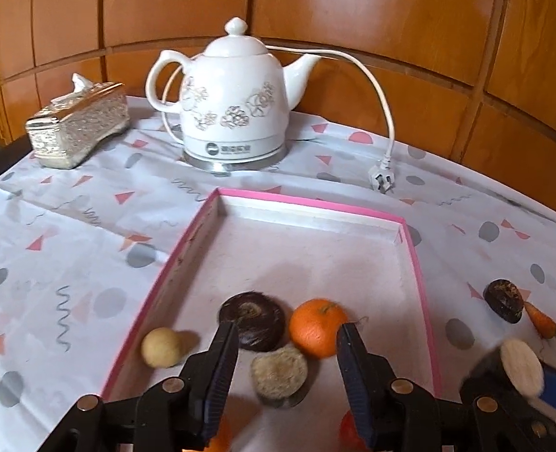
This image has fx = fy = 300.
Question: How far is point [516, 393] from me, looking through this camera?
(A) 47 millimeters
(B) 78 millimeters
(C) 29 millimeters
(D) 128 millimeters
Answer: (B) 78 millimeters

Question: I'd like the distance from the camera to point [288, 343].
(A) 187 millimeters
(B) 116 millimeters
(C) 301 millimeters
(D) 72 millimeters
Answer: (A) 187 millimeters

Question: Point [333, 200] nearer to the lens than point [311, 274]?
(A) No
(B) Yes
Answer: (A) No

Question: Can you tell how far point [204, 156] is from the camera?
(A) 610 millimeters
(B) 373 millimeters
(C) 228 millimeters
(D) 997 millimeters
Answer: (B) 373 millimeters

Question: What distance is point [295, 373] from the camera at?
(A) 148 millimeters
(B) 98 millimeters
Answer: (A) 148 millimeters

